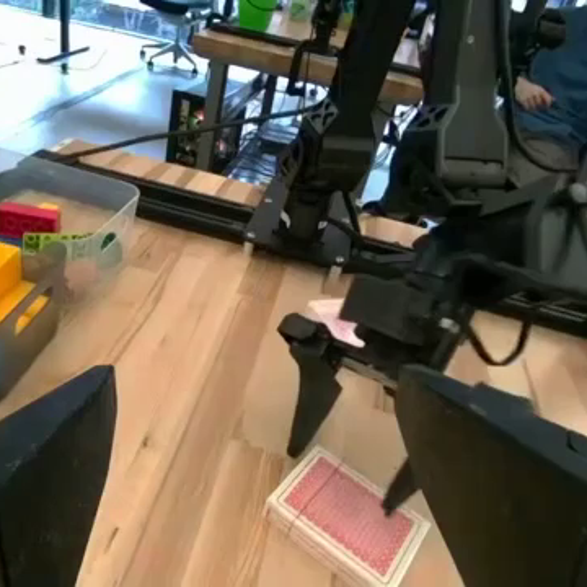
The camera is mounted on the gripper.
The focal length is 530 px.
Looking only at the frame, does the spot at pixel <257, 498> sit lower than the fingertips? Yes.
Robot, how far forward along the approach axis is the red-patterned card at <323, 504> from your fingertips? 7.3 in ahead.
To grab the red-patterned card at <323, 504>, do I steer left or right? Looks like right.
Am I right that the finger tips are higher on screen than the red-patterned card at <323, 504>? Yes.
